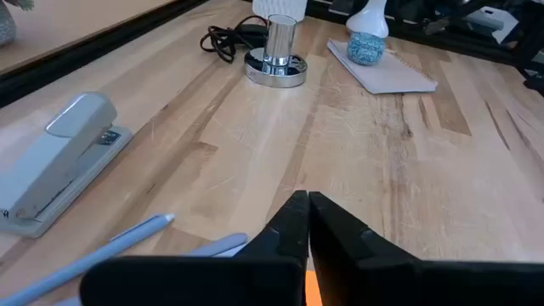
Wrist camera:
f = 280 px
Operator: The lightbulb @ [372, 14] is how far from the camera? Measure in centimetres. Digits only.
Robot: 47.6
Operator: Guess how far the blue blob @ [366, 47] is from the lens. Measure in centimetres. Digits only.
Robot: 46.1
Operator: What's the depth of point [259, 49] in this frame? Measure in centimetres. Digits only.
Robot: 43.9
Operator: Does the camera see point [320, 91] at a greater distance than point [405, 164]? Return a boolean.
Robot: true
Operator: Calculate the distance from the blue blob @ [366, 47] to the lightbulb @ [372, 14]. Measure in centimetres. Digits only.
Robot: 6.8
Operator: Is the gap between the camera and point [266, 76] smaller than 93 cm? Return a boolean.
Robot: true
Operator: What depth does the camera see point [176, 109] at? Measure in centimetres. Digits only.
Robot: 32.8
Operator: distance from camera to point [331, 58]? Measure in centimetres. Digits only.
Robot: 50.2
